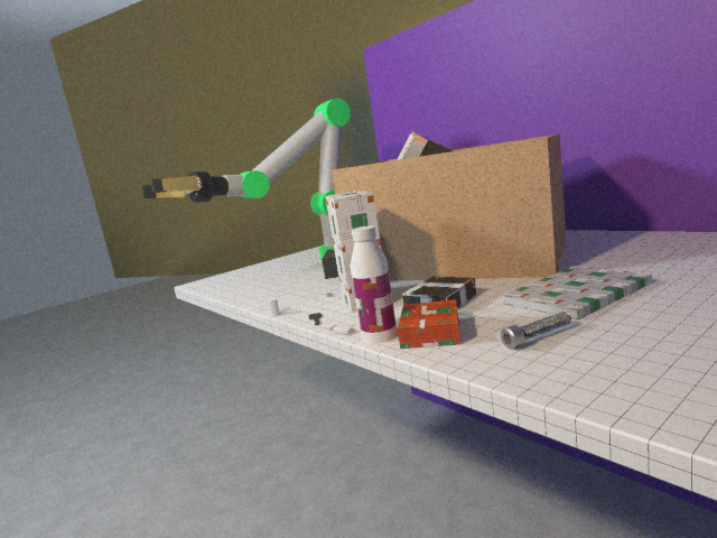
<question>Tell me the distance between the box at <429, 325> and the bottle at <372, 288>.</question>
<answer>0.084m.</answer>
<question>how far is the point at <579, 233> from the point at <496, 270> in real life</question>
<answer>0.359m.</answer>
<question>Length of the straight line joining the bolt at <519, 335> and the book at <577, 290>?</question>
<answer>0.180m.</answer>
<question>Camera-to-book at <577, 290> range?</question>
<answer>0.647m.</answer>
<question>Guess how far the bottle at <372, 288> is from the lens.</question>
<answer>0.593m.</answer>
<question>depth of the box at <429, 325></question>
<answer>0.566m.</answer>
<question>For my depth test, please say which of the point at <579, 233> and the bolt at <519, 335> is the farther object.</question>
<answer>The point at <579, 233>.</answer>
